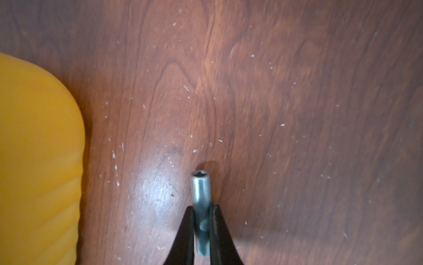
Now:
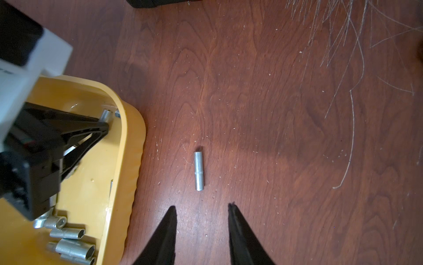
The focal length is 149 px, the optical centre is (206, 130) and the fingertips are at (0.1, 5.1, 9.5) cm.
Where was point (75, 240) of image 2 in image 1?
out of view
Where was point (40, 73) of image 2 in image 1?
out of view
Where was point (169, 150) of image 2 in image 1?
[140, 168]
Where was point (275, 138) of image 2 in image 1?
[376, 149]
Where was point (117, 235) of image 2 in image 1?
out of view
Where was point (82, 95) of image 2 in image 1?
out of view
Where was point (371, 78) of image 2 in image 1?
out of view
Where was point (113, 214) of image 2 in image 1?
out of view
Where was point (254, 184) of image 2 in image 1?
[316, 240]
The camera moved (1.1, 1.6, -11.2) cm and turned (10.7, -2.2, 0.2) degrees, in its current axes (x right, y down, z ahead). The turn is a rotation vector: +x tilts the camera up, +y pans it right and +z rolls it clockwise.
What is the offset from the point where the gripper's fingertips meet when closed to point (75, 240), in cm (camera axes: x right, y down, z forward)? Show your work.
In image 1: out of view, so can't triangulate
Depth ≈ 20.5 cm
Right of the camera ≈ -18.1 cm
Down from the camera ≈ 14.1 cm
Offset = (right, down, depth) − fingertips = (-18.1, 14.1, 20.5) − (0.1, 5.1, 9.5) = (-18.2, 9.0, 11.0) cm
Between the fingers? no
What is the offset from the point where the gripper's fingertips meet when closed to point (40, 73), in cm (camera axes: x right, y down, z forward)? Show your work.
In image 1: out of view, so can't triangulate
Depth ≈ 10.8 cm
Right of the camera ≈ -12.1 cm
Down from the camera ≈ -3.9 cm
Offset = (right, down, depth) − fingertips = (-12.1, -3.9, 10.8) − (0.1, 5.1, 9.5) = (-12.2, -9.0, 1.3) cm
Between the fingers? no
